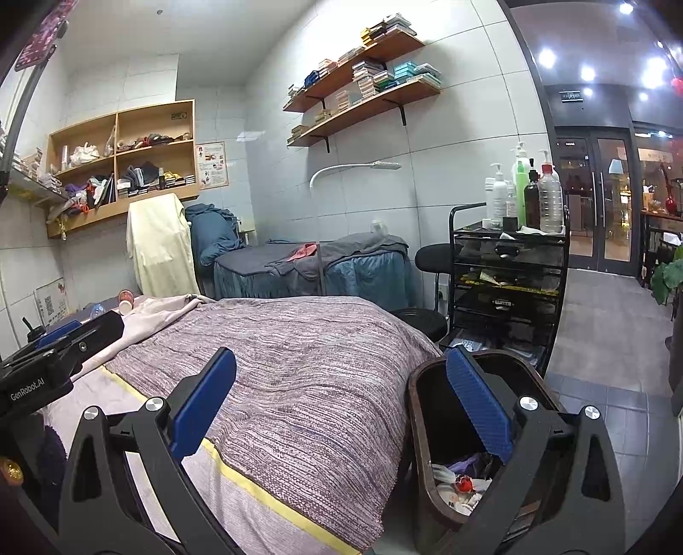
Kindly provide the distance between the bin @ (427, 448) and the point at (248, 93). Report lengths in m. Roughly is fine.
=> 3.8 m.
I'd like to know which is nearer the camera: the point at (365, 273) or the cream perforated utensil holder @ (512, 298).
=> This photo doesn't show any cream perforated utensil holder.
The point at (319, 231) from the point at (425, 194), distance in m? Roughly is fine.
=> 1.0 m.
